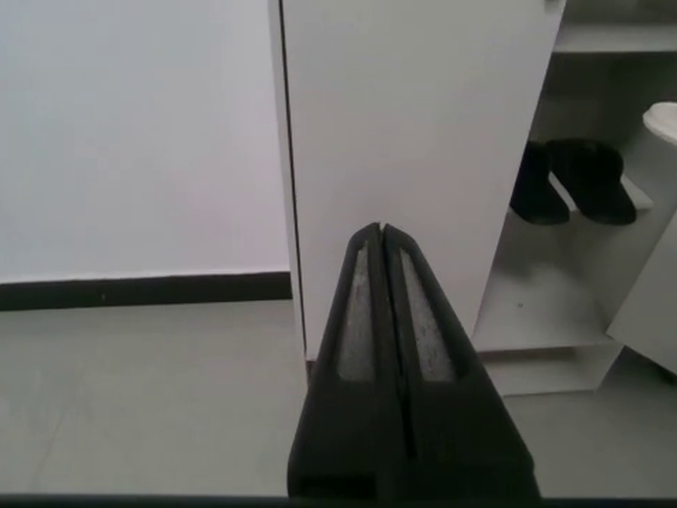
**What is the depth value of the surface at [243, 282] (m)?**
It's roughly 0.886 m from the lens.

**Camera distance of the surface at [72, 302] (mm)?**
The surface at [72, 302] sits about 885 mm away.

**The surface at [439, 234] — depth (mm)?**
It's about 520 mm away.

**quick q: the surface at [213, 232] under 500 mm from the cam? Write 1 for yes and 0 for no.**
0

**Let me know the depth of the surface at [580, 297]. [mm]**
About 752 mm.

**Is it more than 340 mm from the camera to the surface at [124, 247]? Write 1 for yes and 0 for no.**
1

